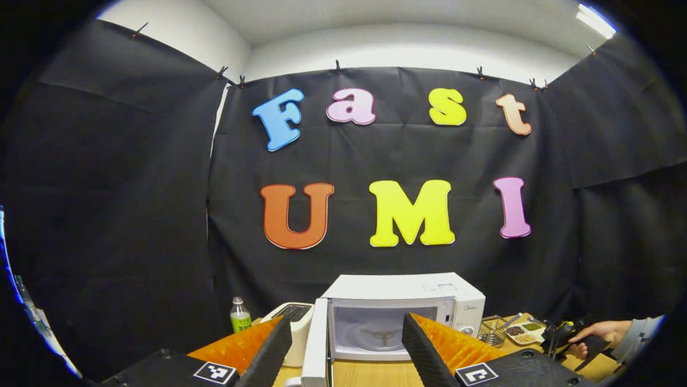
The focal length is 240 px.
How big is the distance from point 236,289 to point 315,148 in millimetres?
829

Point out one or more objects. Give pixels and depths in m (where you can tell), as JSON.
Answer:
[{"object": "white appliance", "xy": [298, 317], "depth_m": 0.544}, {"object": "green-capped bottle", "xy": [240, 314], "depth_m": 0.532}, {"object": "white microwave", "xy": [401, 314]}]

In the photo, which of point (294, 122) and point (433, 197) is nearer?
point (433, 197)

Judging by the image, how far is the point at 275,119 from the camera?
1.070 m

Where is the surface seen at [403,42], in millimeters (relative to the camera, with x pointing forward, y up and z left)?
(1208, 1145, -369)

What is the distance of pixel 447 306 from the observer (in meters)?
0.467

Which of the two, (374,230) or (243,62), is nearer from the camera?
(374,230)

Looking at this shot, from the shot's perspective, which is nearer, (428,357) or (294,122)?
(428,357)

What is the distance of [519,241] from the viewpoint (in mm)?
796

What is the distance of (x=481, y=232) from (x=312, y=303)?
785 mm

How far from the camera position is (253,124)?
108.4 cm

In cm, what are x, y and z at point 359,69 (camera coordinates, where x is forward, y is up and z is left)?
(108.6, 75.0, -7.4)

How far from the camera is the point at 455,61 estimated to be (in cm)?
105.4

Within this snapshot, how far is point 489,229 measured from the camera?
82.5cm

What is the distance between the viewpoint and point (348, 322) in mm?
555

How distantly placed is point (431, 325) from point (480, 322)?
0.491 metres

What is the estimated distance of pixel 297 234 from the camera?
0.945 metres

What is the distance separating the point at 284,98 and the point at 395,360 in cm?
131.7
